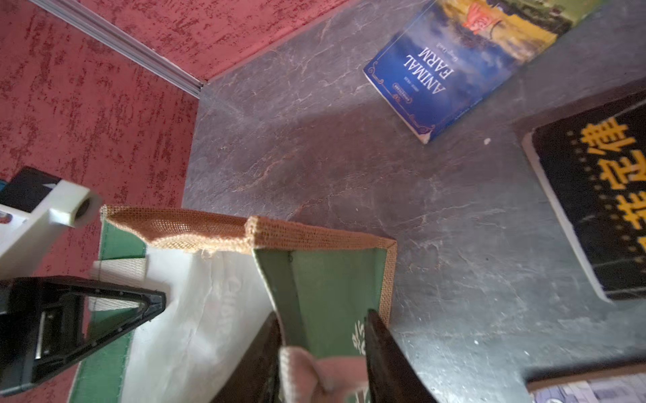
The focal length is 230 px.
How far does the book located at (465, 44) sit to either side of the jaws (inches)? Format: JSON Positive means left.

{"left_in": -7.1}

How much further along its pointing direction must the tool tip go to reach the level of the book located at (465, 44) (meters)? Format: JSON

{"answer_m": 0.271}

